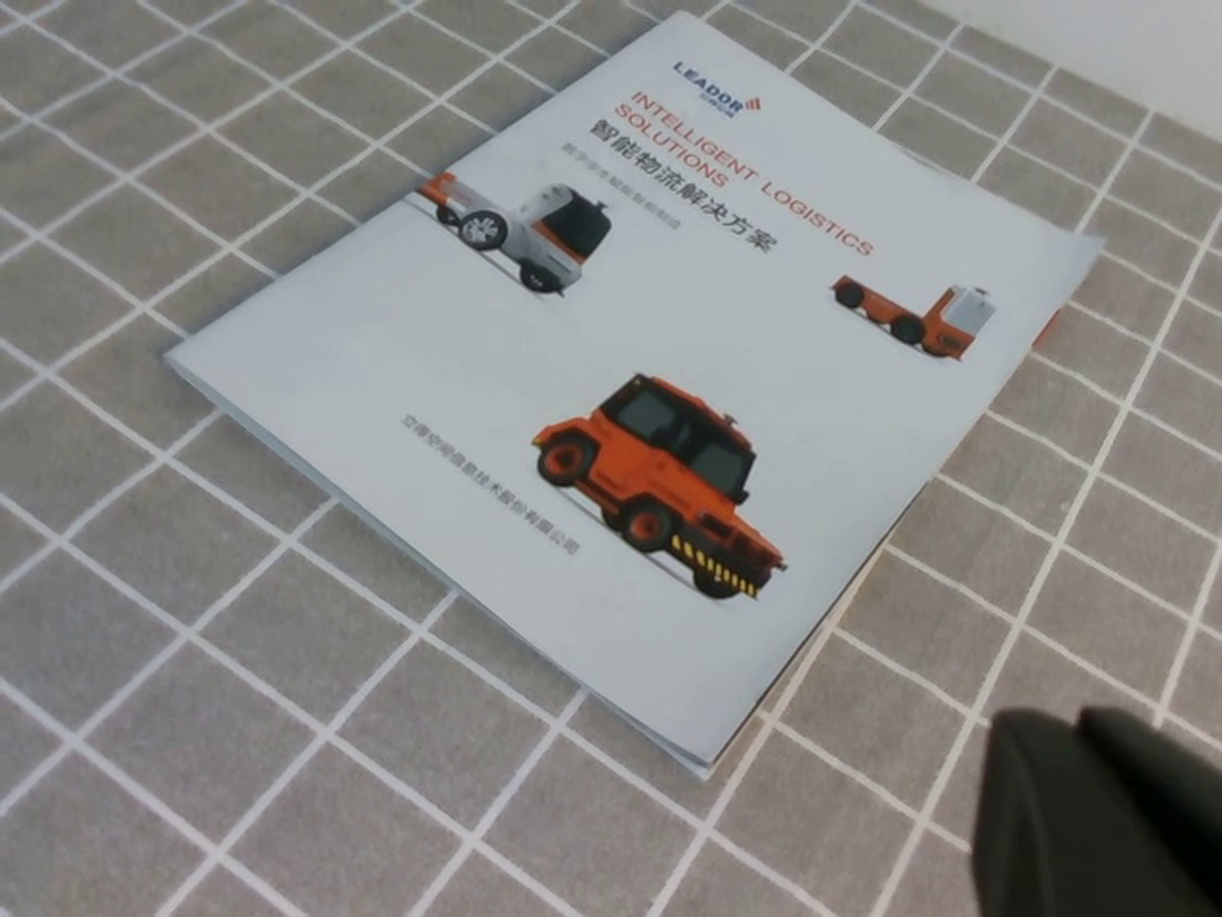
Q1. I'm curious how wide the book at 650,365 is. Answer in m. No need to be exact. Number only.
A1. 0.21

